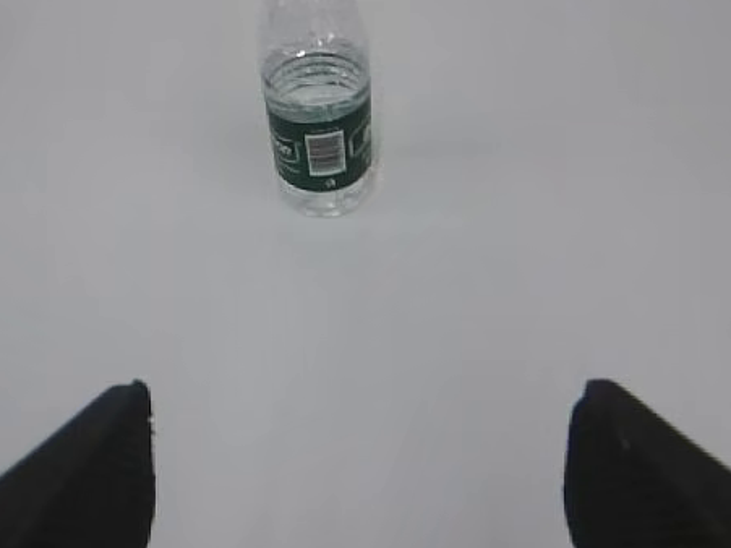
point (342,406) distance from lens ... 39.8 centimetres
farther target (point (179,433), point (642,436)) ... point (179,433)
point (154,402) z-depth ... 39.9 centimetres
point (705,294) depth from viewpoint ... 43.9 centimetres
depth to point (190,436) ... 38.8 centimetres
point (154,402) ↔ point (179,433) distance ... 2.2 centimetres
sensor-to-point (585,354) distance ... 41.6 centimetres
